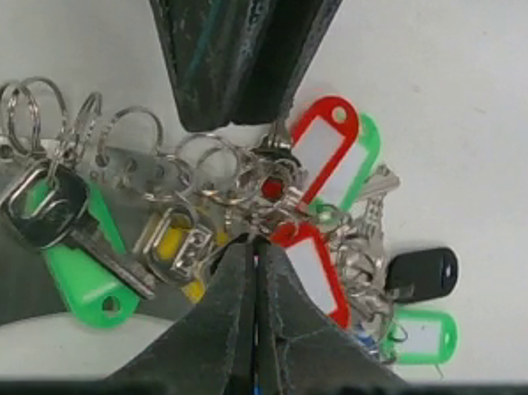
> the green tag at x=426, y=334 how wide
The green tag at x=426, y=334 measures 2.3 cm across.
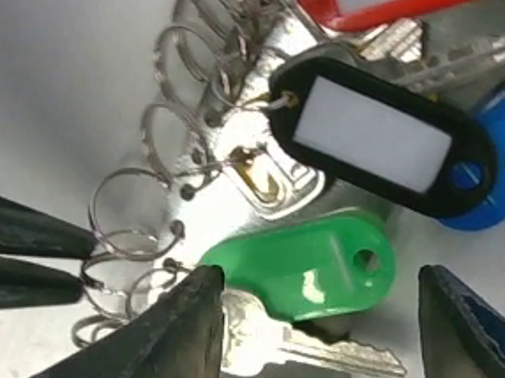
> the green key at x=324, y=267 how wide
The green key at x=324, y=267 measures 2.1 cm across.
